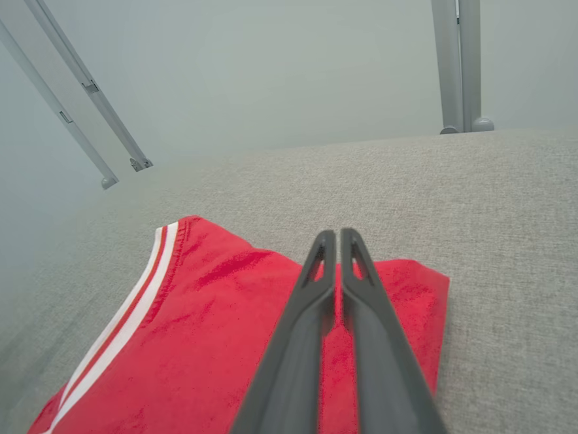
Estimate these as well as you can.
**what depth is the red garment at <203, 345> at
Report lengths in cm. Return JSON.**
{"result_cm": 18.0}

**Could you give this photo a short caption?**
A gripper reaches over red fabric with white stripes on a speckled surface.

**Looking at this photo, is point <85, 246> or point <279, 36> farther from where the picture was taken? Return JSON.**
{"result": "point <279, 36>"}

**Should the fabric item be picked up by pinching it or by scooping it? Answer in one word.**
Pinching

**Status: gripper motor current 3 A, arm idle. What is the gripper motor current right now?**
It is 3 A.

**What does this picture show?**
Gray gripper fingers are held over a piece of red cloth with white stripes, lying on a speckled gray surface with pale panels and metal posts behind it.

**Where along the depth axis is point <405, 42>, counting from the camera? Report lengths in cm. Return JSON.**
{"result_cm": 54.3}

